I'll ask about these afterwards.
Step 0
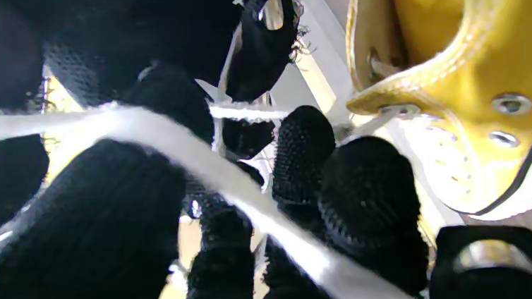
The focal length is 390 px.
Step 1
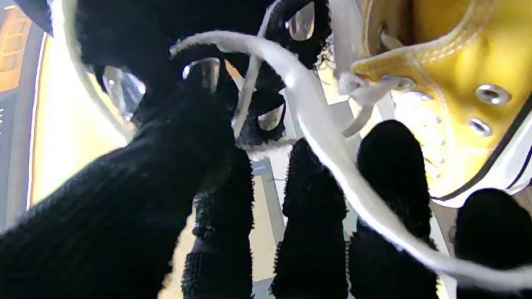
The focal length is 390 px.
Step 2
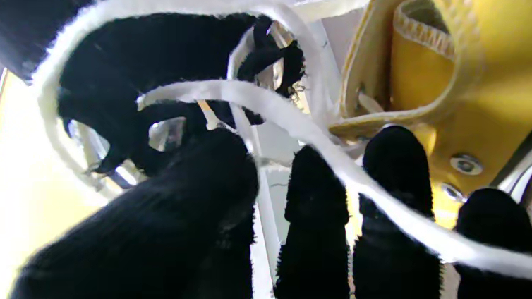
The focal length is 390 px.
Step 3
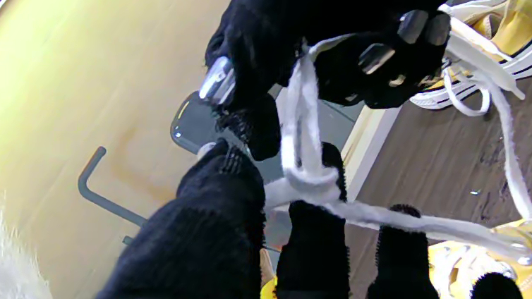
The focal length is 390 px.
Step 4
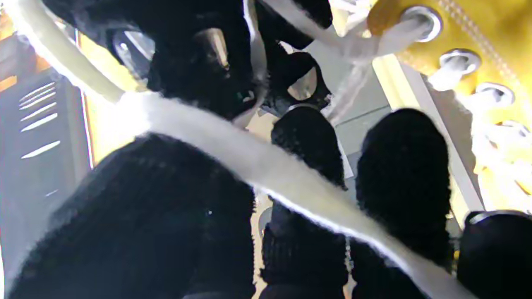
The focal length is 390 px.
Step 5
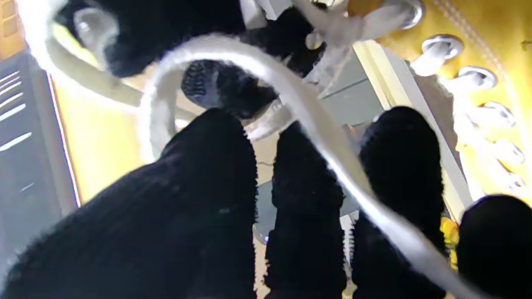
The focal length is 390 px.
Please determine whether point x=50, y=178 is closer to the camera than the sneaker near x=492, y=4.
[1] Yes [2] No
[2] No
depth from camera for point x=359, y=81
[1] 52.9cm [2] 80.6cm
[1] 52.9cm
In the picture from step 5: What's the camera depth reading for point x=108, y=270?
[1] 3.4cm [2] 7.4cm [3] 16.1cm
[2] 7.4cm
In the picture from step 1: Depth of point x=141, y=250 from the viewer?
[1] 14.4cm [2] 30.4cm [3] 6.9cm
[3] 6.9cm
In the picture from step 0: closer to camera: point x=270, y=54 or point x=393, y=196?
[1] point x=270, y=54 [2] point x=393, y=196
[2] point x=393, y=196
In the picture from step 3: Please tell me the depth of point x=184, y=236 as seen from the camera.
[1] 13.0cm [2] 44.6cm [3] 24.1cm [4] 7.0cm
[4] 7.0cm
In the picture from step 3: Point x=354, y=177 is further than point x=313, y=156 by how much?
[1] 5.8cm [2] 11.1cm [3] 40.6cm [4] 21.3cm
[3] 40.6cm
